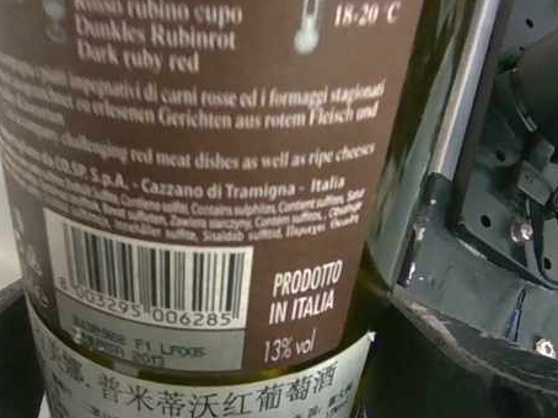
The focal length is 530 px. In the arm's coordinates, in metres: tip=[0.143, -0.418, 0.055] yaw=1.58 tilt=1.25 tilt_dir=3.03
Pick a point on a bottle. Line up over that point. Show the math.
Bottle: at (224, 51)
Where the gripper would land: (201, 279)
Offset right in the image ~ -0.031 m (measured in the arm's xy plane; from this camera angle, the point appears right of the landing spot)
Offset up in the image ~ 0.000 m
Image right, in the arm's axes = (cos(yaw), sin(yaw)) = (cos(1.58), sin(1.58)) = (-0.009, 1.000)
Image up, in the arm's axes = (-sin(yaw), cos(yaw)) = (-1.000, -0.009)
Move = offset right * image right + offset up * image up = -0.031 * (-0.009, 1.000) + 0.000 * (-1.000, -0.009) = (0.000, -0.031) m
Target = tip + move = (0.143, -0.418) + (0.000, -0.031) = (0.143, -0.449) m
Length of the move = sqrt(0.000**2 + (-0.031)**2) = 0.031 m
Lined up before moving (within 0.02 m)? 0.031 >= 0.02, so no
